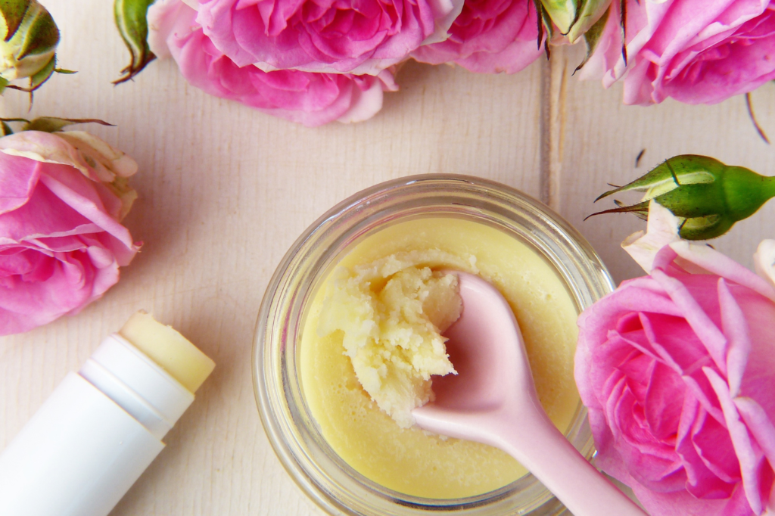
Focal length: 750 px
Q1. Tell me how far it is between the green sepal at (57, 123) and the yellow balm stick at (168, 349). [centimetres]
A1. 4.4

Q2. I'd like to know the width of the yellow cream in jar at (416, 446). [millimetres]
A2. 48

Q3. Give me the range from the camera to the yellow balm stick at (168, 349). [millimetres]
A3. 128

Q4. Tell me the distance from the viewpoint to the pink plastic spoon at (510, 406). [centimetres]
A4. 12.1

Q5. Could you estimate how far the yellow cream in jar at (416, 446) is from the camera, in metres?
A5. 0.128

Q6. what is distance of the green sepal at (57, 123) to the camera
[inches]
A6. 5.1

